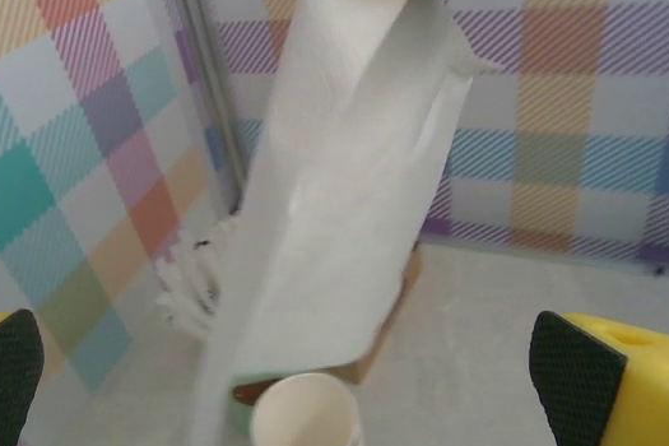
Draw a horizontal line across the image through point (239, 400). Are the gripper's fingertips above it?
yes
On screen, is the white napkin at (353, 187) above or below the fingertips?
above
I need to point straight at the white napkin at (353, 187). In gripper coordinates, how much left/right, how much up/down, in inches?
1.2 inches to the right and 1.4 inches down
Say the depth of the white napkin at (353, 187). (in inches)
8.5 inches
